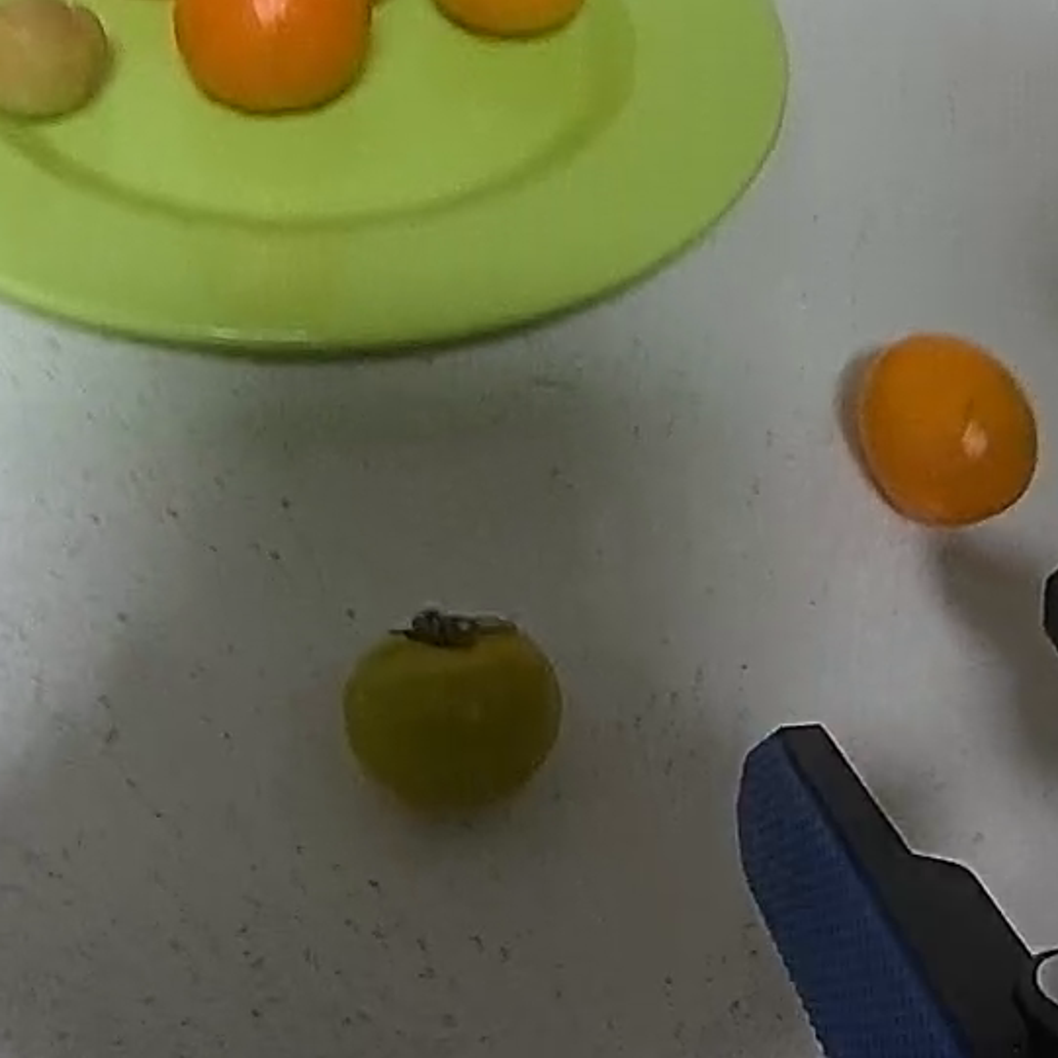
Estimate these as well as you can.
Which side of the image would the loose orange at [947, 429] move toward on its way to the loose green fruit at [448, 714], the left or the right?
left
From this view, does the loose green fruit at [448, 714] appear narrower than 0.04 metres?
yes
If a person carried the loose green fruit at [448, 714] to the lime-green plate at [572, 190], would they be moving it farther from the camera or closer to the camera?
farther
quick one: does the loose orange at [947, 429] move right or left to get to the lime-green plate at [572, 190]?
left
quick one: in the image, would the lime-green plate at [572, 190] go down or up to get to the loose orange at [947, 429]?
down
To put the loose green fruit at [448, 714] at the loose orange at [947, 429], which way in the frame must it move? Answer with up or down.
up
